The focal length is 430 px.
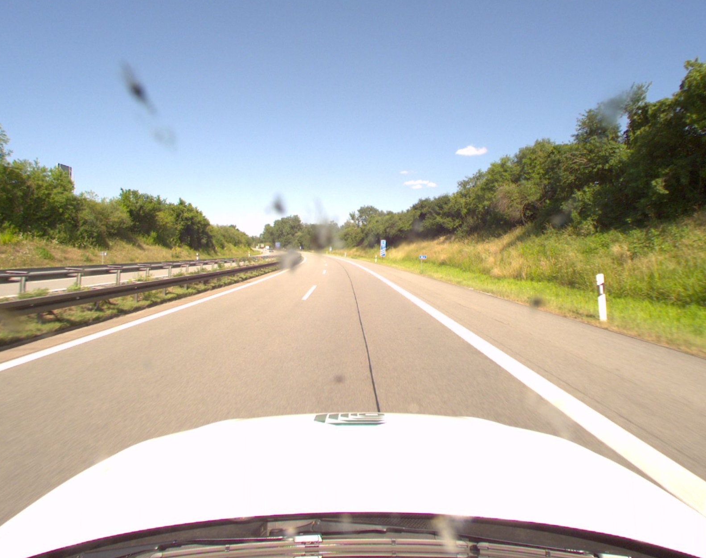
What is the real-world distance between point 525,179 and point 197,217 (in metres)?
55.3

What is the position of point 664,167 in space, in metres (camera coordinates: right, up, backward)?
(12.30, 4.39, -17.12)

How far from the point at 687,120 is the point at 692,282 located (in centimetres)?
676

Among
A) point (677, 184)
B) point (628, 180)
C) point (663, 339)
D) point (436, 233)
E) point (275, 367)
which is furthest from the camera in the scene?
point (436, 233)

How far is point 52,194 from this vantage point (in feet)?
120

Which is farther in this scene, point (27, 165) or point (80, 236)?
point (80, 236)

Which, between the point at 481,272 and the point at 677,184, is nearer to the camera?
the point at 677,184

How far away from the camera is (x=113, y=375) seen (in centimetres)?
568

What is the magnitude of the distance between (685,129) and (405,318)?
14.9m

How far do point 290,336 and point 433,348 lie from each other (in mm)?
2694

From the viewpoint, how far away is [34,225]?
114 feet

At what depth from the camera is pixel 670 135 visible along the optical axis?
16308 mm

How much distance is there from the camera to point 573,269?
57.6 ft

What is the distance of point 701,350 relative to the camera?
21.8 ft

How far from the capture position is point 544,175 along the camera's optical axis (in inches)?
1111

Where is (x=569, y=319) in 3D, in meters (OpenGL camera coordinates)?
(4.56, -0.82, -9.35)

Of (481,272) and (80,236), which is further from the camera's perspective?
(80,236)

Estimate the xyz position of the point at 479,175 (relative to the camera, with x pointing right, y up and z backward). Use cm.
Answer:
(1274, 1042, -4369)

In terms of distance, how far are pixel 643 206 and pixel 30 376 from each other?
20.3 m

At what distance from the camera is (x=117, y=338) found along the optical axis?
8292 mm

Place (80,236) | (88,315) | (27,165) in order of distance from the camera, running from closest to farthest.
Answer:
(88,315) → (27,165) → (80,236)

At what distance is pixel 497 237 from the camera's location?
31.2m

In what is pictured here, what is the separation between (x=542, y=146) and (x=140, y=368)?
110 feet
